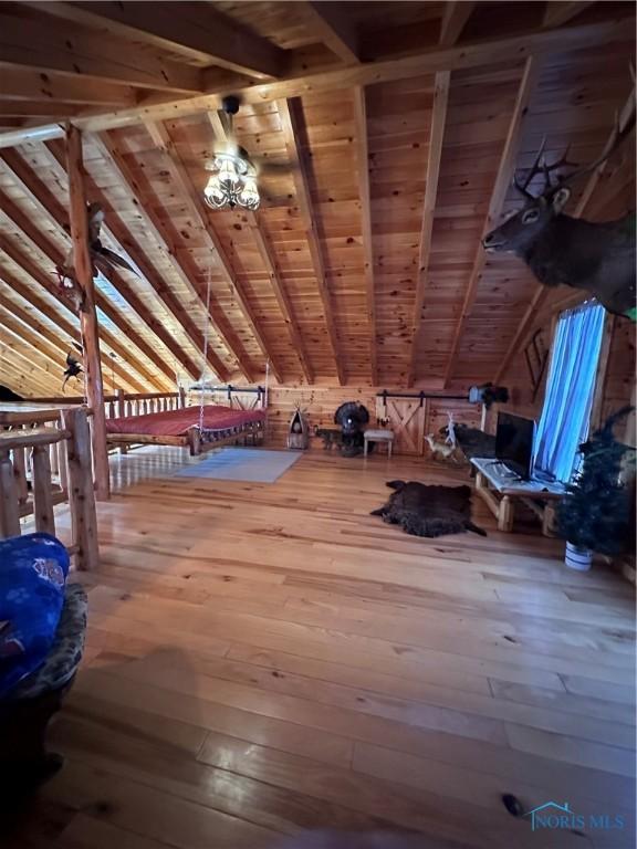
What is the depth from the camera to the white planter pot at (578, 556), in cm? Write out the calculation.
Opposite edges: (566, 542), (588, 570)
True span across the view ≈ 26.3 cm
Span in the image = sqrt((588 - 566)^2 + (570 - 542)^2) = 36 px
Focal length ≈ 350 px
Distance = focal length * true span / span in the image = 350 * 26.3 / 36 = 255.7 cm
